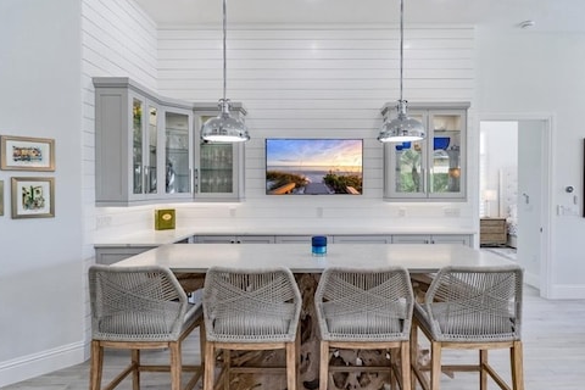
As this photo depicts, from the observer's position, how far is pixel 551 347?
3.30m

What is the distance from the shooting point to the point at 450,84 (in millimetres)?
4414

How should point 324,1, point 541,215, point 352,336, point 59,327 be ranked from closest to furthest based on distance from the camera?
point 352,336 < point 59,327 < point 324,1 < point 541,215

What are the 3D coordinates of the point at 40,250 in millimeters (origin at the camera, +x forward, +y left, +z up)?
(3106, 2022, -446)

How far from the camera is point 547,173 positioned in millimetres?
4664

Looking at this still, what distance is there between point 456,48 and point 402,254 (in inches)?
124

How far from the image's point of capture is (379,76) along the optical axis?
14.8 ft

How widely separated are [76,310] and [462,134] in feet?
13.9

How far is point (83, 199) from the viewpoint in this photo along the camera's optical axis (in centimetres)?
331

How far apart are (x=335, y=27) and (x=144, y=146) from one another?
8.78 feet

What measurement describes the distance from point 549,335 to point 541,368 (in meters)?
0.83

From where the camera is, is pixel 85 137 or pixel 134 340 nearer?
pixel 134 340

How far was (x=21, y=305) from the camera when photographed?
3.03m

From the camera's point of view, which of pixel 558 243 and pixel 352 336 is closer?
pixel 352 336

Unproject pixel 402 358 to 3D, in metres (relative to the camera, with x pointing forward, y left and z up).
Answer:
(1.96, -0.60, -0.88)

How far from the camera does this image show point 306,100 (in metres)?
4.57

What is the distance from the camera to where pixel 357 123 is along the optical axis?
452 centimetres

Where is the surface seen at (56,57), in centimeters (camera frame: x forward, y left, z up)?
(316, 194, 114)

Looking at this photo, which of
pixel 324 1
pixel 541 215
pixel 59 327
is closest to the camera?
pixel 59 327

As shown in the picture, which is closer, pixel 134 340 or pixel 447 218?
pixel 134 340

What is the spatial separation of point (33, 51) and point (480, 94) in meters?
4.78

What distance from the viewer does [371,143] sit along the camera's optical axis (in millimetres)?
4489

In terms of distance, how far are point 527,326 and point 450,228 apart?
1.29 m
